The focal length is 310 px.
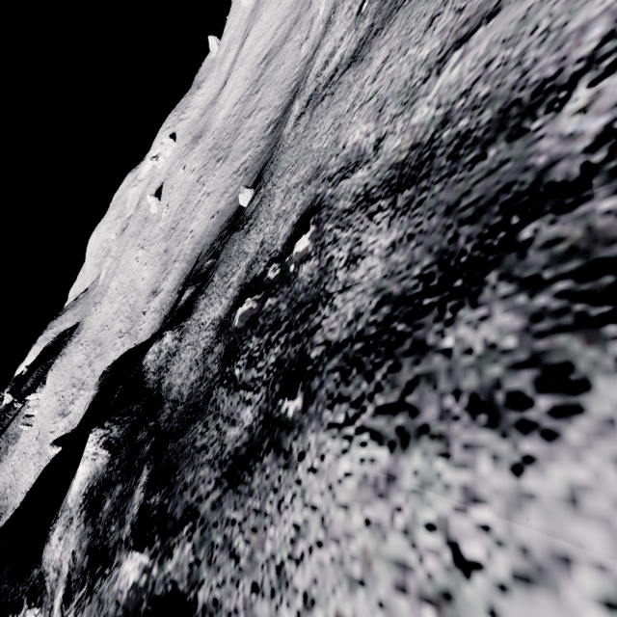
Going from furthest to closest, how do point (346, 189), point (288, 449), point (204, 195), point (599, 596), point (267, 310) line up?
point (204, 195) → point (267, 310) → point (346, 189) → point (288, 449) → point (599, 596)

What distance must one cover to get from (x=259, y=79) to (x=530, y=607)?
4428cm

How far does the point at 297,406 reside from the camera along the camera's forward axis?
3.41 feet

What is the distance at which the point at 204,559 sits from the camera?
1.07 meters

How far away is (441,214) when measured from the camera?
883 millimetres

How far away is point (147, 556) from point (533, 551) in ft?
4.97

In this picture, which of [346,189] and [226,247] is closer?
[346,189]

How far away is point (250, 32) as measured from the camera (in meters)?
45.8

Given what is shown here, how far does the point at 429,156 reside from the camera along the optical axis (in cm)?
106

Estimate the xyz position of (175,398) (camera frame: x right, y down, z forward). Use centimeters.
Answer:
(-101, 68, 234)

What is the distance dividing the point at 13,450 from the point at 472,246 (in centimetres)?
10433

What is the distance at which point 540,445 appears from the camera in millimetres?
454

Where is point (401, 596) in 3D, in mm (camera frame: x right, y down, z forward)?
(156, 482, 517)

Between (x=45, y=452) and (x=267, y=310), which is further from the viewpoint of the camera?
(x=45, y=452)

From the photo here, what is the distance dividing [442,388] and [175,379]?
2476 millimetres

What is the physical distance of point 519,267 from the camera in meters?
0.61

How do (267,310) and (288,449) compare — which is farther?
(267,310)

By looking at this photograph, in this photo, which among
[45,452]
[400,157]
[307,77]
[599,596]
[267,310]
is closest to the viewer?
[599,596]

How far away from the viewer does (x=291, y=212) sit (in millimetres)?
2000

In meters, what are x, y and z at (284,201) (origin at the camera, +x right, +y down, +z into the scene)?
(-0.17, -0.78, 2.25)

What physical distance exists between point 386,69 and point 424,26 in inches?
9.5

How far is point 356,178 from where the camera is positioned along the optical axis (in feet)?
4.70

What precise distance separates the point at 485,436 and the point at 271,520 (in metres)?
0.67
